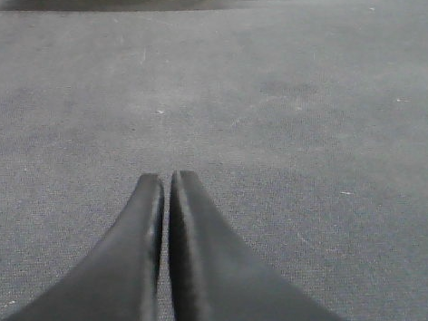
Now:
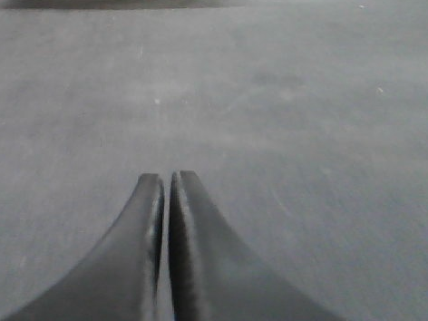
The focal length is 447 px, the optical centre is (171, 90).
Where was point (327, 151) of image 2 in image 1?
[344, 170]
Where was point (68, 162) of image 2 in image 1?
[66, 181]
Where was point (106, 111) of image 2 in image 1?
[107, 122]
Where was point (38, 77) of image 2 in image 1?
[36, 85]
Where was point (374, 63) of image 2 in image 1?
[389, 71]
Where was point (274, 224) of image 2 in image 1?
[290, 254]
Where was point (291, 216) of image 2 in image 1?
[308, 244]
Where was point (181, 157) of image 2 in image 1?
hidden
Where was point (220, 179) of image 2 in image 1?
[230, 200]
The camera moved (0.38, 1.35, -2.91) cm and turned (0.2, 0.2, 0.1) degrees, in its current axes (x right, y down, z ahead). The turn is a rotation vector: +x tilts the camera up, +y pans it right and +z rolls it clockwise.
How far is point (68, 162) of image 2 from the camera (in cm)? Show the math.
In image 1: (66, 181)
Lens distortion: small
With the camera's turn undone = (66, 181) rotated by (-0.2, -0.2, -0.1) degrees = (64, 183)
Disparity in y = 183 - 162 = 21 px
Pixels from centre = 183 - 90 = 93 px
Depth = (focal length · move down - pixels from centre · move ahead) / disparity = (447 · 1.35 - 93 · (-2.91)) / 21 = (603.45 - (-270.63)) / 21 = 874.08 / 21 = 41.6 cm
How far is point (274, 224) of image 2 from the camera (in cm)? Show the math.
In image 1: (290, 254)
Lens distortion: small
With the camera's turn undone = (290, 254) rotated by (-0.2, -0.2, -0.1) degrees = (289, 255)
Disparity in y = 255 - 224 = 31 px
Pixels from centre = 255 - 90 = 165 px
Depth = (focal length · move down - pixels from centre · move ahead) / disparity = (447 · 1.35 - 165 · (-2.91)) / 31 = (603.45 - (-480.15)) / 31 = 1083.6 / 31 = 35.0 cm
